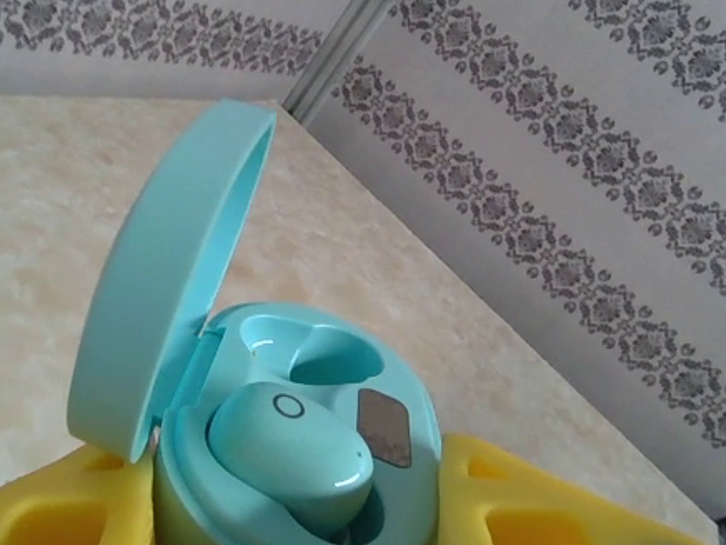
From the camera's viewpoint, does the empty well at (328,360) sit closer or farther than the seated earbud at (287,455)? Farther.
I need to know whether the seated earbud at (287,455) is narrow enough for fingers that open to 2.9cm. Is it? Yep.
